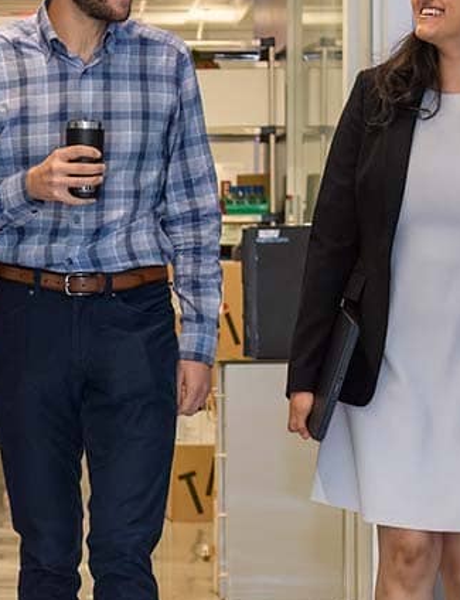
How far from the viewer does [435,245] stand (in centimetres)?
362

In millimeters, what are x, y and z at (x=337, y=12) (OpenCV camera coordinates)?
(575, -1537, 11301)

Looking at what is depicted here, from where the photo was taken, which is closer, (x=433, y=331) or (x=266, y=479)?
(x=433, y=331)

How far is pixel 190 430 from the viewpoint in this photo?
28.9ft

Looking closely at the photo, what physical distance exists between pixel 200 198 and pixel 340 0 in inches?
295

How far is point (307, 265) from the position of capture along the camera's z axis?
3754 millimetres

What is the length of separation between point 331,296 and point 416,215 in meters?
0.22

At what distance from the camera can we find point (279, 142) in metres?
13.9

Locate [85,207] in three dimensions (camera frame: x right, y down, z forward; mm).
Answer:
(-250, -160, 3674)

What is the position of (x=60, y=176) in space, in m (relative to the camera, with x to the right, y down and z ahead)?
(-0.28, -0.20, 3.47)

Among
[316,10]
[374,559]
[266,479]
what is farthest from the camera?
[316,10]

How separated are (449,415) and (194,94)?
74 cm

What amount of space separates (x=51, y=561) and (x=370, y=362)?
0.67 metres

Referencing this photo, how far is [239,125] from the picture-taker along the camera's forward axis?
12.6m

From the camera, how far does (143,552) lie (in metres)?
3.72

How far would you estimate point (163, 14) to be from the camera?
60.6ft

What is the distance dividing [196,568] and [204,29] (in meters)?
12.2

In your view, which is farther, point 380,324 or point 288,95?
point 288,95

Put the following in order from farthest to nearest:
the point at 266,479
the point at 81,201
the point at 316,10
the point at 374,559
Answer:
1. the point at 316,10
2. the point at 266,479
3. the point at 374,559
4. the point at 81,201

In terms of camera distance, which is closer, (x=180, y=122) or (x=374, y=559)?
(x=180, y=122)

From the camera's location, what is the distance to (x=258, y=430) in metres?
6.86

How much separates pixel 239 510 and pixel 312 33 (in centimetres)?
648

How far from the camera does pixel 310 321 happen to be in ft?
12.1
